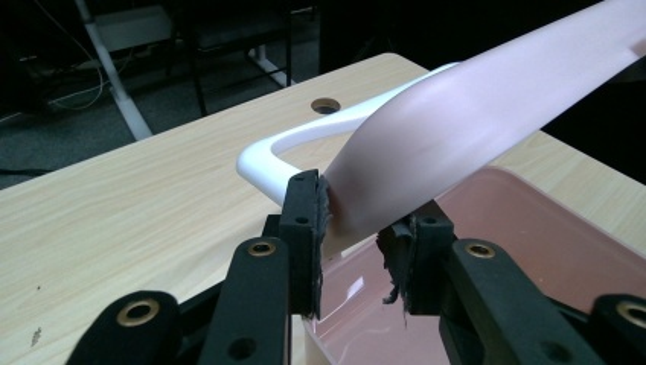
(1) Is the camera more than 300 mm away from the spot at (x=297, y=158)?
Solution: Yep
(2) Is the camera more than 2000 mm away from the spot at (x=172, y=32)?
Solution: Nope
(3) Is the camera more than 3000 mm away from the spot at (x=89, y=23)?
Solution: Nope
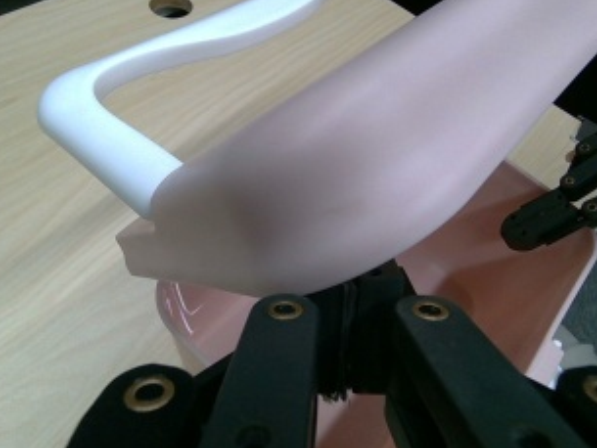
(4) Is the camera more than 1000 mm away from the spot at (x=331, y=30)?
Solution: Nope
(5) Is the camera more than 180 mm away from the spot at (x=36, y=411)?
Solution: Yep
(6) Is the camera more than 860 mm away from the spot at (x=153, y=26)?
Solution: Nope
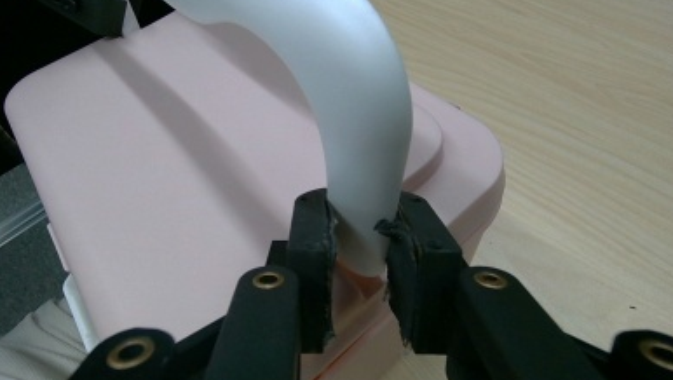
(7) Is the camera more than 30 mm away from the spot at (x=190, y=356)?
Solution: Yep
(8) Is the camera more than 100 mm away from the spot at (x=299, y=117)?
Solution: Yep
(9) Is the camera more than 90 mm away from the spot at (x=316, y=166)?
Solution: Yep
